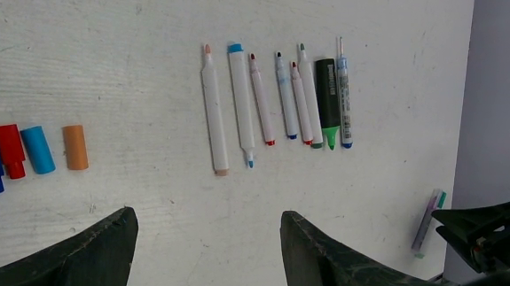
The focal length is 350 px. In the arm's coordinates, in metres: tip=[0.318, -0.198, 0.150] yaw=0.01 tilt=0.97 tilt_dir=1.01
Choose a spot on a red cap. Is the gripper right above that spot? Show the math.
Red cap: pixel (6, 135)
Spot straight below the gripper: (99, 183)
Gap right in the image ≈ -0.059 m
Gap up in the image ≈ 0.036 m
Image right, in the arm's axes = (cos(yaw), sin(yaw)) = (cos(0.01), sin(0.01)) = (1.000, 0.010)
Image up, in the arm's axes = (-sin(yaw), cos(yaw)) = (-0.010, 1.000)
Move = gap right × image right + gap up × image up = -0.059 × (1.000, 0.010) + 0.036 × (-0.010, 1.000) = (-0.059, 0.035) m
Target = tip + move = (0.318, -0.198) + (-0.059, 0.035) = (0.259, -0.163) m
Length of the move = √((-0.059)² + 0.035²) = 0.069 m
Lined up (within 0.02 m)? 0.069 ≥ 0.02, so no
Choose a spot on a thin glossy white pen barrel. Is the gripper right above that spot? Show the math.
Thin glossy white pen barrel: pixel (239, 71)
Spot straight below the gripper: (99, 183)
Gap right in the image ≈ 0.120 m
Gap up in the image ≈ 0.092 m
Image right, in the arm's axes = (cos(yaw), sin(yaw)) = (cos(0.01), sin(0.01)) = (1.000, 0.010)
Image up, in the arm's axes = (-sin(yaw), cos(yaw)) = (-0.010, 1.000)
Move = gap right × image right + gap up × image up = 0.120 × (1.000, 0.010) + 0.092 × (-0.010, 1.000) = (0.119, 0.093) m
Target = tip + move = (0.318, -0.198) + (0.119, 0.093) = (0.437, -0.105) m
Length of the move = √(0.119² + 0.093²) = 0.151 m
Lined up (within 0.02 m)? 0.151 ≥ 0.02, so no
